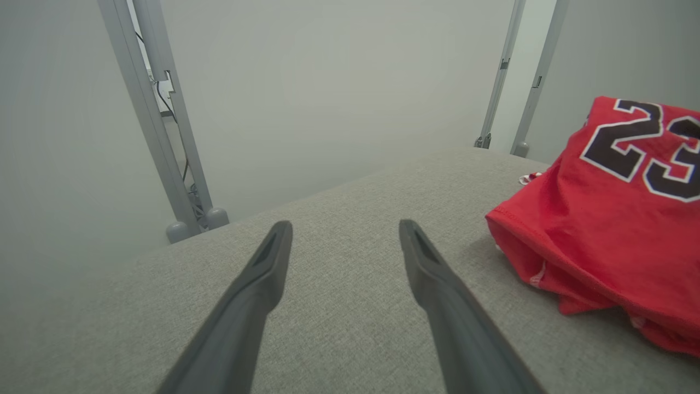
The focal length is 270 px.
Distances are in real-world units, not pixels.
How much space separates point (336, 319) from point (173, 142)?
461 mm

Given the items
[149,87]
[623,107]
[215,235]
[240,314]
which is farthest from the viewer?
[149,87]

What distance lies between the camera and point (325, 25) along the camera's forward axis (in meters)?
0.54

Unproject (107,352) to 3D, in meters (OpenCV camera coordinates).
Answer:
(-0.159, 0.094, 0.164)

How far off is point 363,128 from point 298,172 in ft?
0.69

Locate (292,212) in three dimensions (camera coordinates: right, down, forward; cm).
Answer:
(-7.2, 0.6, 32.6)

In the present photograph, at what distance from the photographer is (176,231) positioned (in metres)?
0.52

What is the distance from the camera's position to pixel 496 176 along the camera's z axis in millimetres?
417

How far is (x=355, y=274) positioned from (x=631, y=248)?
0.20 meters

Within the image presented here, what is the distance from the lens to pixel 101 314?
0.19 m

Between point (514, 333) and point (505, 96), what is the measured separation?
1.07 metres

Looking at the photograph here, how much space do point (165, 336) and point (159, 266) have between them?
96mm

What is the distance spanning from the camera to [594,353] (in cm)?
16.8

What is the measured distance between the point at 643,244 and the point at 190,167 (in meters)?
0.62

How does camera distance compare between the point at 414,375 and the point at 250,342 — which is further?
the point at 414,375

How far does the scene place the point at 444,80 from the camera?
80.9cm

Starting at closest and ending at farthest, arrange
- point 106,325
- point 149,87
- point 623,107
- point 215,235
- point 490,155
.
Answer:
point 106,325, point 623,107, point 215,235, point 149,87, point 490,155

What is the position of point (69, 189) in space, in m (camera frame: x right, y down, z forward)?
(-0.440, -0.029, 0.395)

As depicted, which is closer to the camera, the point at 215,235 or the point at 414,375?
the point at 414,375

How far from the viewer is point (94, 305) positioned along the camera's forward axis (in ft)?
0.67

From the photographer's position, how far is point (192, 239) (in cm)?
29.3

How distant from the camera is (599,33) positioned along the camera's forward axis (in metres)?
0.71

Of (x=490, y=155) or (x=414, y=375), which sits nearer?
(x=414, y=375)
